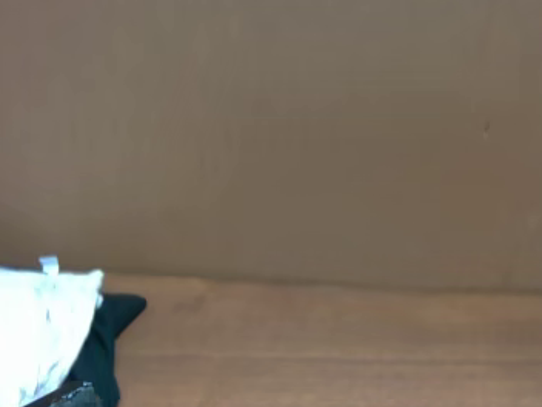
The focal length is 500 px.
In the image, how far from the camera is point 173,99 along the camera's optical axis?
0.57 meters

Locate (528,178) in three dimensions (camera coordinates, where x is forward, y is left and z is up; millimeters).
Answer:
(599, -328, 33)

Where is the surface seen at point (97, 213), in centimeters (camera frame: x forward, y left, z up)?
(63.7, 20.5, -1.3)

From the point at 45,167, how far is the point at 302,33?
33.0 centimetres

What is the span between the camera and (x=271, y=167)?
0.60 m

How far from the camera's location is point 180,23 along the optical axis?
540 millimetres

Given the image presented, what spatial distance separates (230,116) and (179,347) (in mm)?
255

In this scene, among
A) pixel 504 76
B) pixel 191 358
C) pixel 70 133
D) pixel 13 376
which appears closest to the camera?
pixel 13 376

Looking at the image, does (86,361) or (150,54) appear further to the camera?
(150,54)

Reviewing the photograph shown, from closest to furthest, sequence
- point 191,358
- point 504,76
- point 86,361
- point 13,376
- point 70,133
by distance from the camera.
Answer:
point 13,376 → point 86,361 → point 191,358 → point 504,76 → point 70,133

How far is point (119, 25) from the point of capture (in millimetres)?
546

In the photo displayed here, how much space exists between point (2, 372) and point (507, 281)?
0.60m

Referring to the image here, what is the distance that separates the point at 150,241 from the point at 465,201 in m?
0.40

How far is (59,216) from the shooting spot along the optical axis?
64.0 centimetres

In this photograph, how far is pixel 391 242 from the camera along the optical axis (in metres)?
0.64

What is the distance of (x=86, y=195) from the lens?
0.63 m

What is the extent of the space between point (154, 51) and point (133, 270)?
0.28m

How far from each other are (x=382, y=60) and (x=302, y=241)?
24.0cm

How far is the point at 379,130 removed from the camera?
22.73 inches

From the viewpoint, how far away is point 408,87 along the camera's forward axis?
21.87 inches

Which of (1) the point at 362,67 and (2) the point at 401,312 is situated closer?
(1) the point at 362,67

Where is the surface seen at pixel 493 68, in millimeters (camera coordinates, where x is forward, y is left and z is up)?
(543, -251, 153)

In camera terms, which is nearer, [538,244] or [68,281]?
[68,281]
